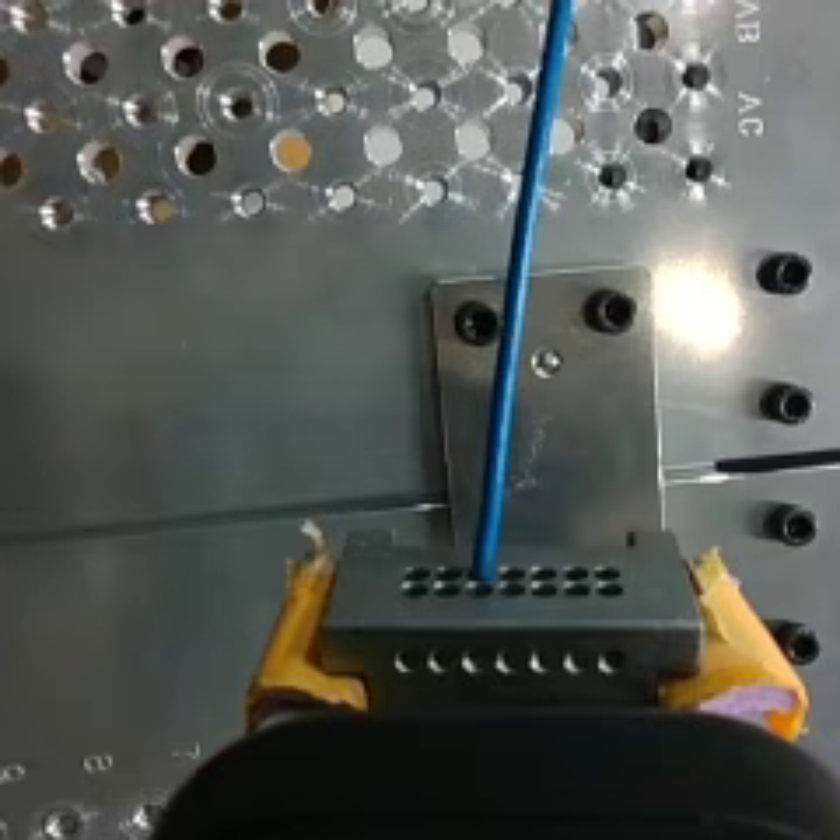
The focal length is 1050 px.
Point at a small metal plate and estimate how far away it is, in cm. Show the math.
Pixel: (568, 635)
Edges: (327, 621), (698, 621)
Size in the image = 698 − 327 = 371 px
Actual size ≈ 4.0 cm
Distance = focal length × actual size / size in the image = 1050 × 4.0 / 371 = 11.3 cm
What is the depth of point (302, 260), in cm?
23.2
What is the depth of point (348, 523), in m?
0.243
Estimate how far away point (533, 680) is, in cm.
11.4
